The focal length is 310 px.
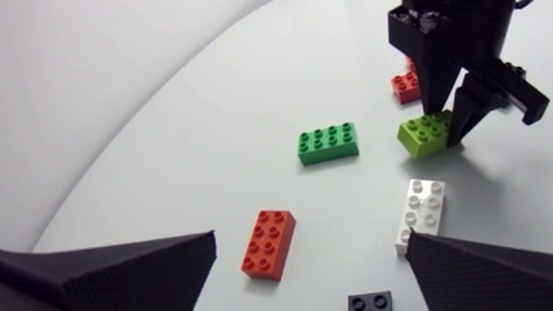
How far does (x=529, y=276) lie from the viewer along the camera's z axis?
43 mm

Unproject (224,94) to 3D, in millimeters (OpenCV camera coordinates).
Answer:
(-93, -107, 540)

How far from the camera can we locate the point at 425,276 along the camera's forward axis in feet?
0.29

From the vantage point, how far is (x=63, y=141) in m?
0.57

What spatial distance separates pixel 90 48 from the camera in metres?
0.58

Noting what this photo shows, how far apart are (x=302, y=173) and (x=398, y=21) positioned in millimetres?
192

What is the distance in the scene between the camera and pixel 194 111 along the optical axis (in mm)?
548

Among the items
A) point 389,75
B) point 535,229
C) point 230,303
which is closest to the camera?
point 535,229

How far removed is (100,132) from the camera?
0.64 m

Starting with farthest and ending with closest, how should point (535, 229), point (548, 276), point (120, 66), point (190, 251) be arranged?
1. point (120, 66)
2. point (535, 229)
3. point (190, 251)
4. point (548, 276)

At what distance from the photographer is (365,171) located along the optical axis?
0.980 ft

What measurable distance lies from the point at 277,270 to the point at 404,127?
6.76 inches

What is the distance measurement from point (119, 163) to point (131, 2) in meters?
0.40

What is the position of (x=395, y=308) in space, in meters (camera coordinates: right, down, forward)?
(0.085, 0.114, 0.197)

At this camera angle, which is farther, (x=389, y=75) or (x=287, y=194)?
(x=389, y=75)

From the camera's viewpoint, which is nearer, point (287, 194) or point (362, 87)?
point (287, 194)

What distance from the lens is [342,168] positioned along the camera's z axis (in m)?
0.31

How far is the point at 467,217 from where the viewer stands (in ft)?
0.71

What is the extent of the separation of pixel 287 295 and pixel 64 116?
60.6 cm

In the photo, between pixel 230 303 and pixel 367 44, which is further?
pixel 367 44

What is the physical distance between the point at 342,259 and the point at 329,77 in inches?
11.24

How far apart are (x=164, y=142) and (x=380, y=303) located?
1.443 ft

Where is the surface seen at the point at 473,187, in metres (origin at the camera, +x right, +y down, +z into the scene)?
(0.172, 0.028, 0.233)
